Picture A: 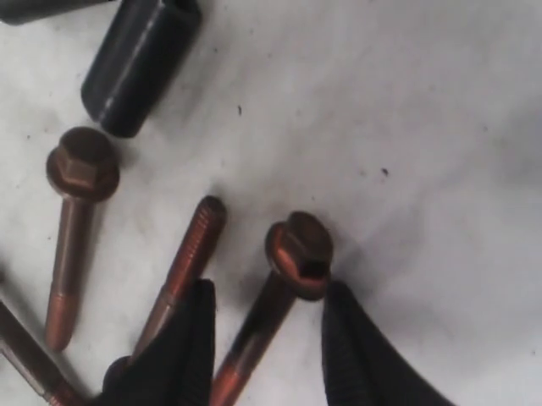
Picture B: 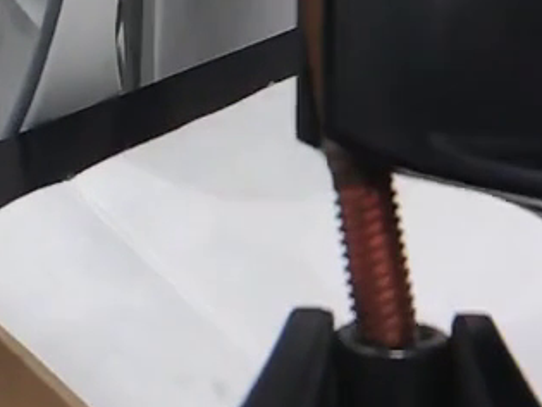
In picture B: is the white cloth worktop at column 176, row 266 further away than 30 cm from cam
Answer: yes
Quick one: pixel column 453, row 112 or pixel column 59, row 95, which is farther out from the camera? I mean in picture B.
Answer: pixel column 59, row 95
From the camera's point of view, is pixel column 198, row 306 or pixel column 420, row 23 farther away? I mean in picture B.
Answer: pixel column 198, row 306
